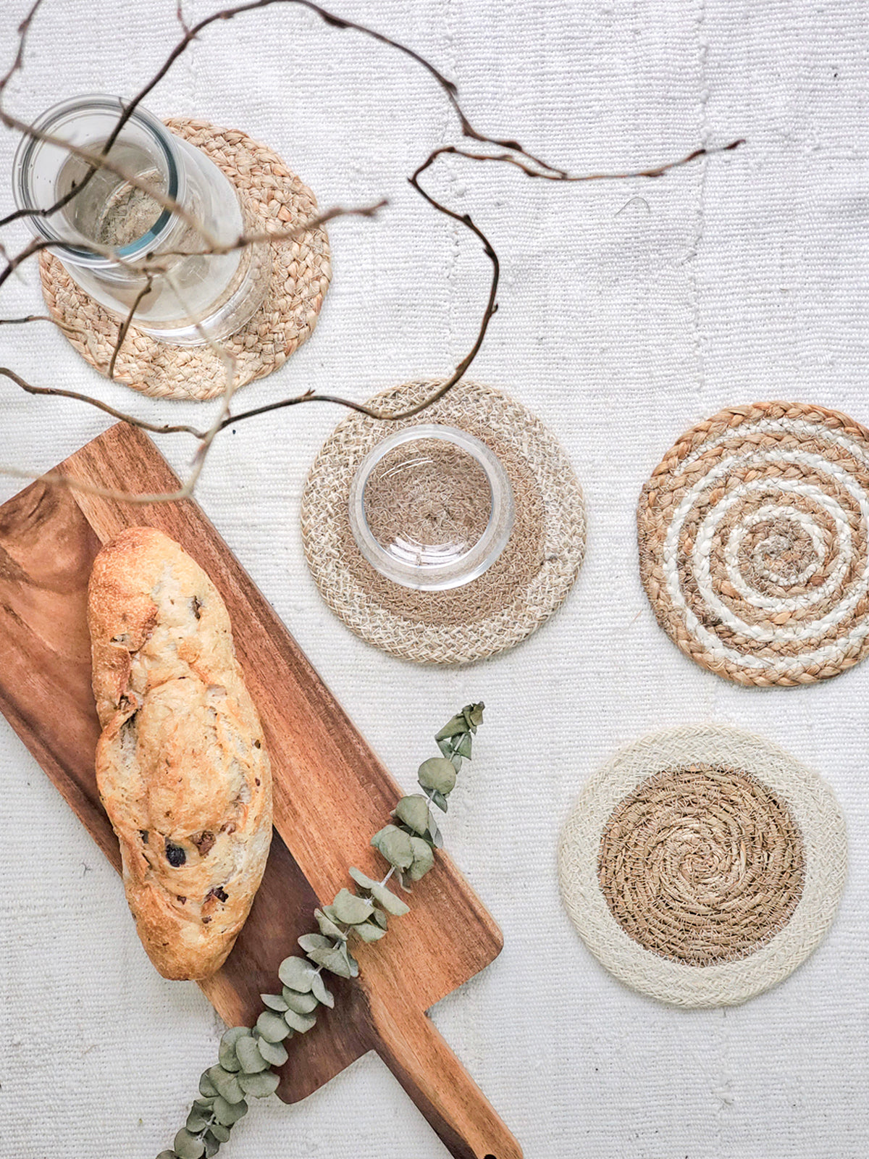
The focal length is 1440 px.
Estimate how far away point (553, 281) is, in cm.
94.5
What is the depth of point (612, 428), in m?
0.94
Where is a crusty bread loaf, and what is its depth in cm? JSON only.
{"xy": [175, 750], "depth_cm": 84.3}
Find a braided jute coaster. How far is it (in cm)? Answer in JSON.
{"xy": [269, 320], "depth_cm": 92.4}
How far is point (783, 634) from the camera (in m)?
0.93
